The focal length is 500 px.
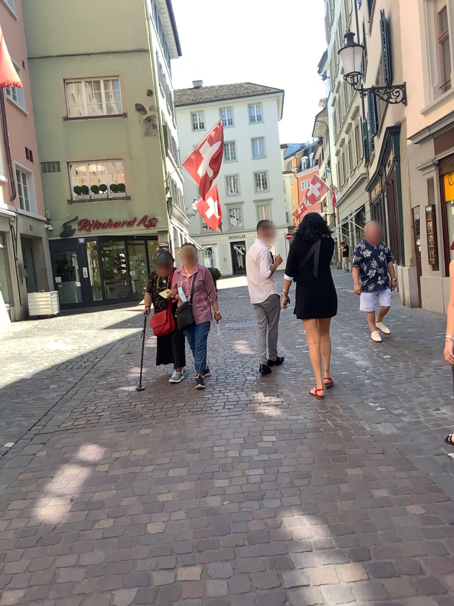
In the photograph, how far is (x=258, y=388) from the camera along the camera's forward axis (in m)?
4.97

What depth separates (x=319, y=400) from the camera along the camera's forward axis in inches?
177

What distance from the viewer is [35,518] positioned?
9.07ft

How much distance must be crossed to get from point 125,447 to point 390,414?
2.08m

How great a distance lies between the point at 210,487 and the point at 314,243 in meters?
2.49

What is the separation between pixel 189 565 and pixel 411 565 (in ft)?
3.10

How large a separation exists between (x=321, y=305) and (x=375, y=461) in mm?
1759

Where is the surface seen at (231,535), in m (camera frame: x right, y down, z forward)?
(0.02, 1.12, 2.41)

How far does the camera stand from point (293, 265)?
471 centimetres

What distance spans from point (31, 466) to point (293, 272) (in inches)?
107

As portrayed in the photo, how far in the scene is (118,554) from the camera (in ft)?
7.67

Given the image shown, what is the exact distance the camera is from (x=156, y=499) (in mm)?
2836

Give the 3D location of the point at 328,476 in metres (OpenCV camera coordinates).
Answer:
(0.60, 1.04, 2.99)

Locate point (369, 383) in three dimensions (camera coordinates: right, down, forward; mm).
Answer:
(1368, 797, 4875)

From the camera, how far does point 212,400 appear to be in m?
4.70

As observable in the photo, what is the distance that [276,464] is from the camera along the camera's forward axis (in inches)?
126

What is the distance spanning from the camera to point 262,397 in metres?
4.66
